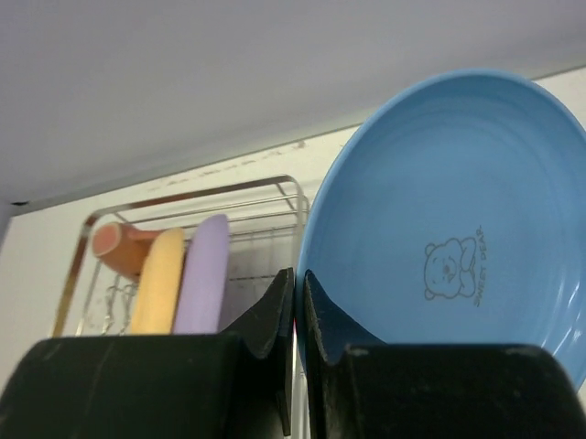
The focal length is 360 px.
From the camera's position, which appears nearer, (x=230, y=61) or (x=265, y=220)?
(x=230, y=61)

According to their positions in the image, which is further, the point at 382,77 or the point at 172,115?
the point at 172,115

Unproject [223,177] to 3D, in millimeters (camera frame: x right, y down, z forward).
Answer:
(-118, -73, 557)

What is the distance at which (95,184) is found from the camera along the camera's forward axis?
68.4 centimetres

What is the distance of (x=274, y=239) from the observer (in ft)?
1.57

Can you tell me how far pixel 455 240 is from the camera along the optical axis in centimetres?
18.6

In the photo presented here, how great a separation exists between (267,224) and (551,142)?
13.92 inches

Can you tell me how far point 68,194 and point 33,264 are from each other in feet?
0.48

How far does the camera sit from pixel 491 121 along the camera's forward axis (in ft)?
0.57

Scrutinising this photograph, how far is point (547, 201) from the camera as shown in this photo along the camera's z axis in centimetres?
19.9

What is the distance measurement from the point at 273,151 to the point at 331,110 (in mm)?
104

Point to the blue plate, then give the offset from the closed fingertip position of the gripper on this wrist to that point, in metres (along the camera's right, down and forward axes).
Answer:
[458,229], offset (0.083, -0.016, 0.036)

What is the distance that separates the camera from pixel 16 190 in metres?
0.72

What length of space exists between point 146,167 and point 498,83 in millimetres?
604

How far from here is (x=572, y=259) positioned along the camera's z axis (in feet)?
0.67

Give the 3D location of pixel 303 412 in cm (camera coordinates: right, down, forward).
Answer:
(0.3, 19.9, 38.1)

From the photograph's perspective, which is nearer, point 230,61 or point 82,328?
point 230,61

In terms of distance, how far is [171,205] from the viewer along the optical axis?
578 mm
